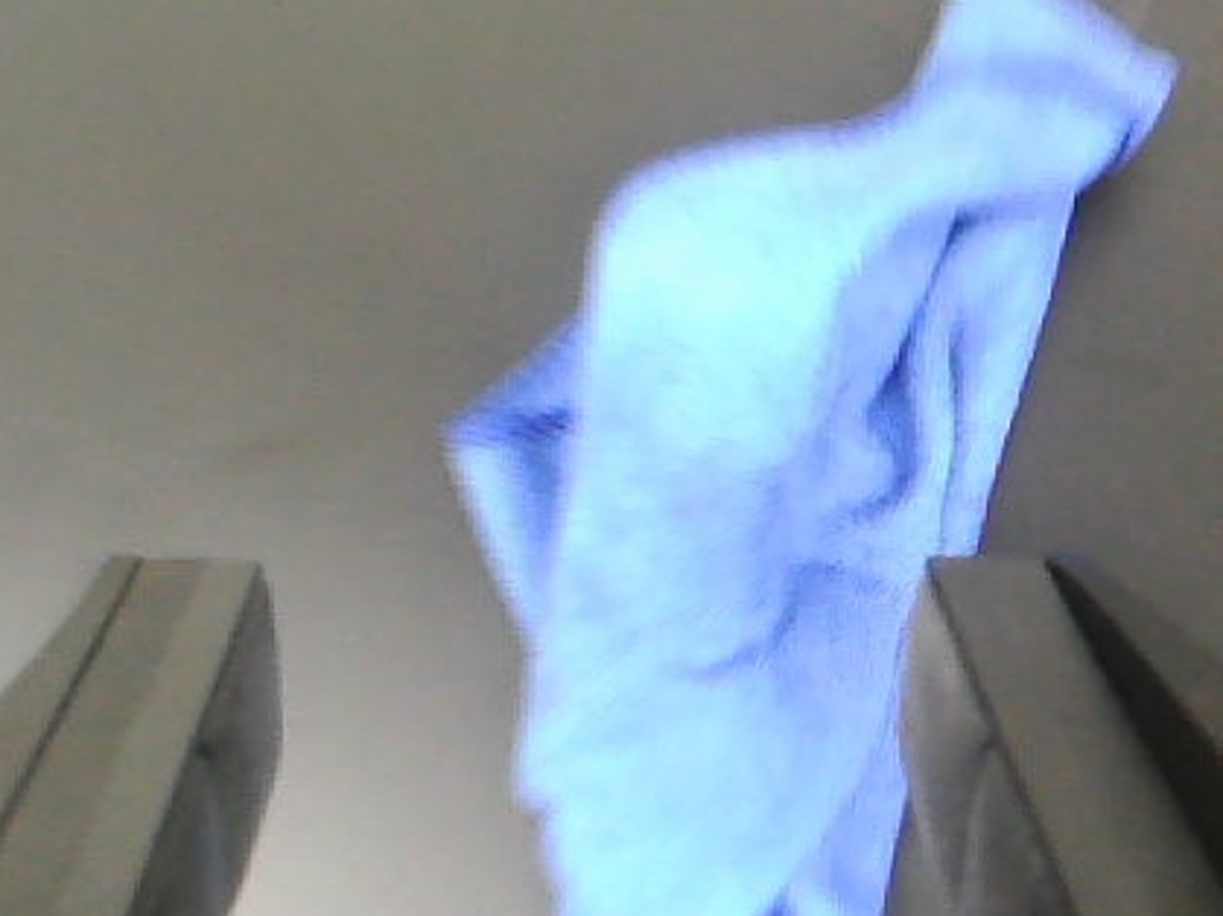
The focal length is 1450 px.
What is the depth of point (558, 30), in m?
0.351
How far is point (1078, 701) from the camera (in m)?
0.093
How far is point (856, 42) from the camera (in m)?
0.343
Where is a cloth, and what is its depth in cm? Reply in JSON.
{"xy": [713, 485], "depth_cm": 26.4}
